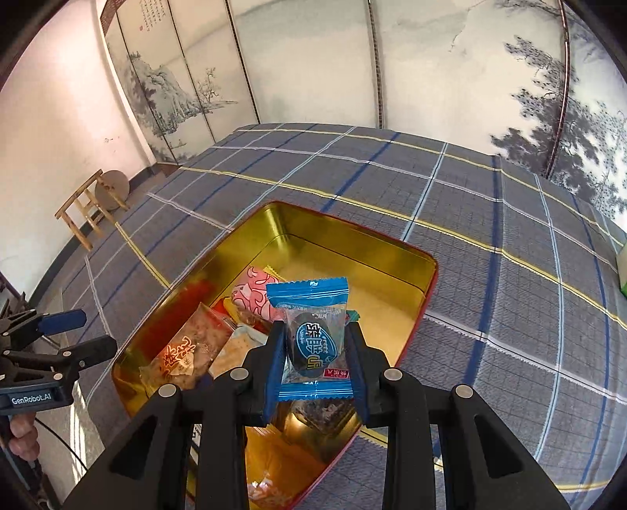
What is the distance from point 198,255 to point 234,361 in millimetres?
177

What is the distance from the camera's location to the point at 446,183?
0.984 ft

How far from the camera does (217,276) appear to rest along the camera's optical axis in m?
0.22

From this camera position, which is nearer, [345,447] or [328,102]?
[345,447]

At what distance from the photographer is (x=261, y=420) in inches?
2.42

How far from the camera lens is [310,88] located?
0.61m

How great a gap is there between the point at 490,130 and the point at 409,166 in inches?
13.37

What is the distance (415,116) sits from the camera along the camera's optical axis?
516 mm

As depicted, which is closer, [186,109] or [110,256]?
[110,256]

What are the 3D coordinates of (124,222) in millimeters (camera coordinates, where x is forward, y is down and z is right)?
(401, -96, -416)

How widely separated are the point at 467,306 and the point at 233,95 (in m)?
1.07

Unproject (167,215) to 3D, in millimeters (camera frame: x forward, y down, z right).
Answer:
(362, -89, -260)

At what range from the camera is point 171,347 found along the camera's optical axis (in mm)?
157

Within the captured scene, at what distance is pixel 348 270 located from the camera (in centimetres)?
22.8

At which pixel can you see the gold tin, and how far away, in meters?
[251,235], 0.236 meters

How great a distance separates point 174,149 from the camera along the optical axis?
4.415ft

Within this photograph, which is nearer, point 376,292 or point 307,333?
point 307,333

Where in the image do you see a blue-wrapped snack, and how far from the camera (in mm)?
(312, 337), 110 mm

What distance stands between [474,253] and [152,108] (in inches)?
71.70
